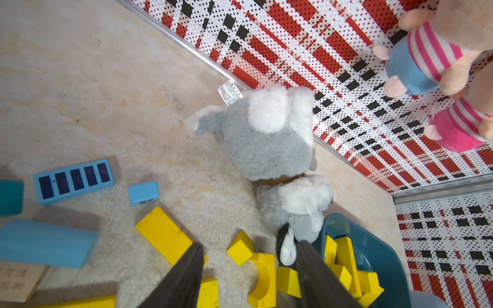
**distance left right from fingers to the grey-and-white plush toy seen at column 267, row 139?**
2.5 cm to the right

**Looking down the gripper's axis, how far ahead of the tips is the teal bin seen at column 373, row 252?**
roughly 18.0 cm

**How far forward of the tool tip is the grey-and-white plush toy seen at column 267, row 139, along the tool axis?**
roughly 15.7 cm

